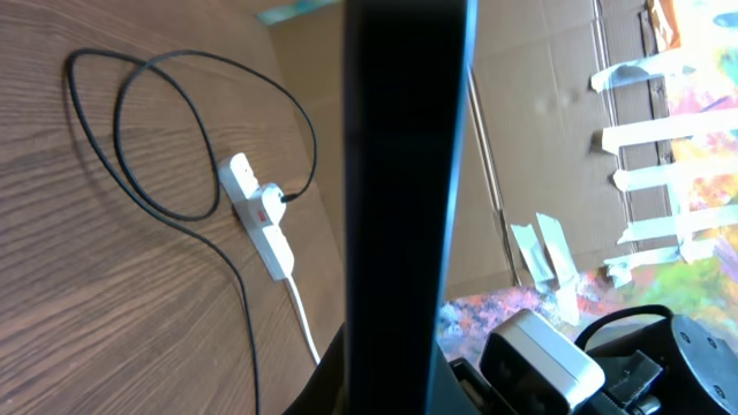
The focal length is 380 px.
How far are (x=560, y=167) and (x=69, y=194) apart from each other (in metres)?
0.969

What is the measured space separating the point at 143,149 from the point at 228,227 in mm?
156

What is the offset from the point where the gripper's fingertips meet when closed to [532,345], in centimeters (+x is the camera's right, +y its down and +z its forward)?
(7.3, 2.7, 7.1)

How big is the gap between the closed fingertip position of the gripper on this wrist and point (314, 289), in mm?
689

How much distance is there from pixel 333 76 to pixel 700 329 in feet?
2.862

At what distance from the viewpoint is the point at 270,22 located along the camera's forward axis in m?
0.908

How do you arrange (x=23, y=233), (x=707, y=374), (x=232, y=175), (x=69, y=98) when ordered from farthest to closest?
1. (x=232, y=175)
2. (x=69, y=98)
3. (x=23, y=233)
4. (x=707, y=374)

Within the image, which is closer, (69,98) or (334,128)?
(69,98)

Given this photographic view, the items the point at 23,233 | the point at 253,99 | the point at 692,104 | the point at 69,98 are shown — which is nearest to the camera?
the point at 23,233

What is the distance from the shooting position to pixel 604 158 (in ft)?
3.028

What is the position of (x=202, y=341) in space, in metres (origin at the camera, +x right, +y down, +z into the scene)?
(-0.178, 0.142, 0.395)

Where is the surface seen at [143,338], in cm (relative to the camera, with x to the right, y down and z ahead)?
(-19.6, 11.3, 32.2)

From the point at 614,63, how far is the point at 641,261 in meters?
0.511

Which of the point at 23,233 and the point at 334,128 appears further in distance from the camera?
the point at 334,128

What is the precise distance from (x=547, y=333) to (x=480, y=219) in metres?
0.845

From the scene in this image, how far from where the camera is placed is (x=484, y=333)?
105.8 cm

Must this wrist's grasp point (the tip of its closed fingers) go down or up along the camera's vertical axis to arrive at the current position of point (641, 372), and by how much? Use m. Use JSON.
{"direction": "down", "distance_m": 0.054}

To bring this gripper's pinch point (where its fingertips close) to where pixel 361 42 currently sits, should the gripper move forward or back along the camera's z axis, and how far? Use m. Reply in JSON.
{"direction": "back", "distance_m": 0.054}

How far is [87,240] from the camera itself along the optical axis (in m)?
0.294

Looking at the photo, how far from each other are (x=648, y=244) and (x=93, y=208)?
1.164 m

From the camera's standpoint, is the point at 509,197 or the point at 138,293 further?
the point at 509,197

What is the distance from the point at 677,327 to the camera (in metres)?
0.206

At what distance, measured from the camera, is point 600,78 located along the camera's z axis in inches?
34.58

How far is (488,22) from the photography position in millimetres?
875

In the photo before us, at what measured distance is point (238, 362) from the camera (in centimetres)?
44.6

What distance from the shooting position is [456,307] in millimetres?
1047

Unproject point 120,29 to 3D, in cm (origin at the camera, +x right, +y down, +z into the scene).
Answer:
(-26.6, -19.1, 39.5)
